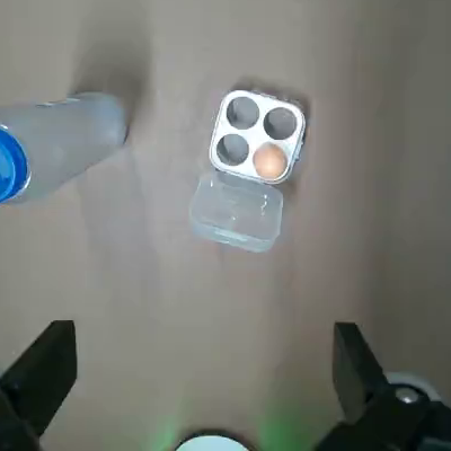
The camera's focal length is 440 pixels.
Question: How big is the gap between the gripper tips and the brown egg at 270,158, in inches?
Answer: 14.7 in.

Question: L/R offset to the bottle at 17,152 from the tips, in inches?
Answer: 6.5 in to the left.

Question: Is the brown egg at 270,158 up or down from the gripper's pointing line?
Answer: Up.

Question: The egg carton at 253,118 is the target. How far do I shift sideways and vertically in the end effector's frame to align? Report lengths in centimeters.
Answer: 2.9 cm to the right / 8.4 cm up.

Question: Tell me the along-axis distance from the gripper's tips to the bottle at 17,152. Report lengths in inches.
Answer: 7.8 in.

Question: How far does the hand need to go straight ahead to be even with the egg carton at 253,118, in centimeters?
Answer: 39.5 cm.

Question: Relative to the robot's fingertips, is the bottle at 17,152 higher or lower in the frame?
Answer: Higher.

